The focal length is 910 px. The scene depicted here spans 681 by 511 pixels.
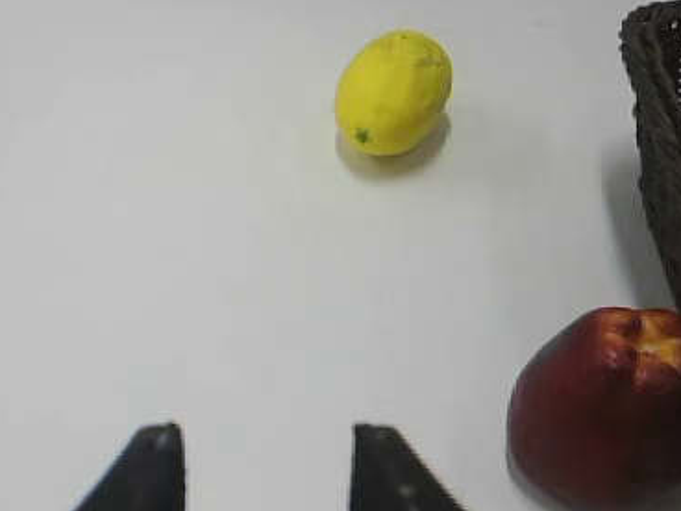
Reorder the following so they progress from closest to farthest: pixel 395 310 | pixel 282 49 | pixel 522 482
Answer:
1. pixel 522 482
2. pixel 395 310
3. pixel 282 49

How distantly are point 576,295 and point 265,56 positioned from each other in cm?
24.9

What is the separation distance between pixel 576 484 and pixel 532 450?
0.020 m

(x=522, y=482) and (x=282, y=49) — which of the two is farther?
(x=282, y=49)

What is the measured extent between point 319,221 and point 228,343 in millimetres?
91

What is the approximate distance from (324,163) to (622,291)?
0.552ft

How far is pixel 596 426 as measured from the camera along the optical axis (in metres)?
0.334

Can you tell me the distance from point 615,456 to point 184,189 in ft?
0.864

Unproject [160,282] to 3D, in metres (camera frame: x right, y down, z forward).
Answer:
(-0.090, 0.014, 0.450)

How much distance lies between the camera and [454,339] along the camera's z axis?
16.98 inches

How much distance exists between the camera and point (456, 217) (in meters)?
0.485

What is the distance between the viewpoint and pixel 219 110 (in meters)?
0.539

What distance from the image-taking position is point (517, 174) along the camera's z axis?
1.665ft

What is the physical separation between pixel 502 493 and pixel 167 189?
23.7 cm

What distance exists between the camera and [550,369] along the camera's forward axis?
35.2 centimetres

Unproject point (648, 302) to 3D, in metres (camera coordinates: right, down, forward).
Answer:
(0.144, 0.022, 0.448)

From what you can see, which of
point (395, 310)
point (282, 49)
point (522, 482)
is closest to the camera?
point (522, 482)

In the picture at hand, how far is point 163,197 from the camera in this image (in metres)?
0.490

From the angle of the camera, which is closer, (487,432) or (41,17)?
(487,432)

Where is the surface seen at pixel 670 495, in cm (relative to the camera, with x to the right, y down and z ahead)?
(12.0, 8.8, 35.1)

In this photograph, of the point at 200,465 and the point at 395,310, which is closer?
the point at 200,465

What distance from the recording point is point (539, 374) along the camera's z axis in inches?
14.07

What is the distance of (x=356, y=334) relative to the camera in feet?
1.416
